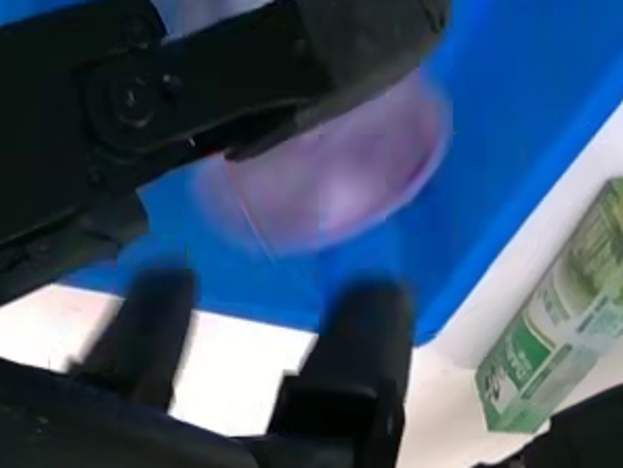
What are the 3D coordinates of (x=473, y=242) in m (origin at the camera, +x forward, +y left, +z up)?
(0.284, -0.053, -0.003)

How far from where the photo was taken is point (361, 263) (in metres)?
0.319

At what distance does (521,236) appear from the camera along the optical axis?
0.350 meters

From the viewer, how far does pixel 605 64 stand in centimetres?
23.2

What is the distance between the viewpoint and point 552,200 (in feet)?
1.107

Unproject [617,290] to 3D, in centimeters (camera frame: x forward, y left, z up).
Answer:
(32.4, -11.3, -2.1)

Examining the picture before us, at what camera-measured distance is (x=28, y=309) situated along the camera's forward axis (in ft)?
1.180

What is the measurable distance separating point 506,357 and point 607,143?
0.120 metres

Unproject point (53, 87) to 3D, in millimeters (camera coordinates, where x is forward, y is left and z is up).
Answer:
(81, 26, 15)

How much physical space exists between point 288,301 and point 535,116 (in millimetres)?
106

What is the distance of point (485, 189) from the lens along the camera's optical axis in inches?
10.93

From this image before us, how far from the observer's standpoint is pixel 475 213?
11.12 inches

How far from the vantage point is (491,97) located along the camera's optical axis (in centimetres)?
27.4

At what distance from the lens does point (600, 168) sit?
0.328 m
